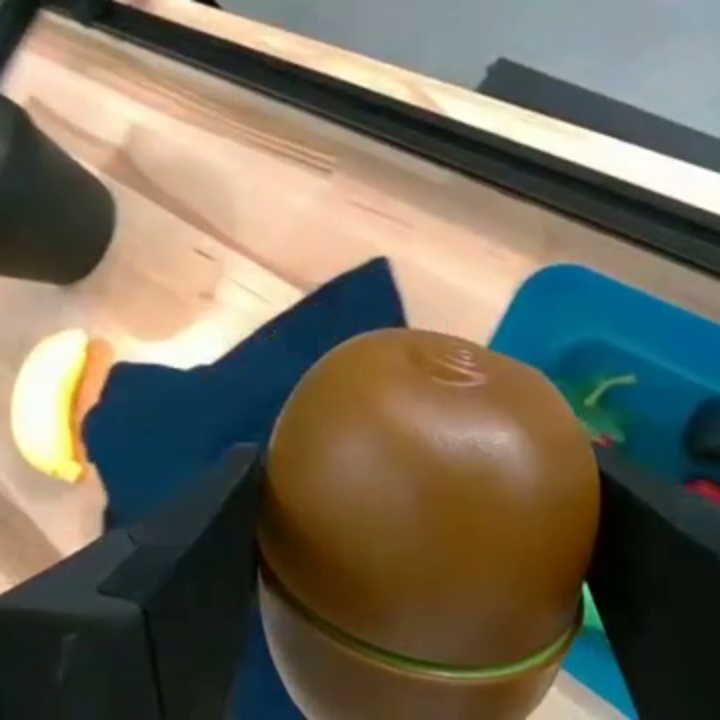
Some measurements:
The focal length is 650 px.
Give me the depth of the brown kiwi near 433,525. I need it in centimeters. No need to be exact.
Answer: 8
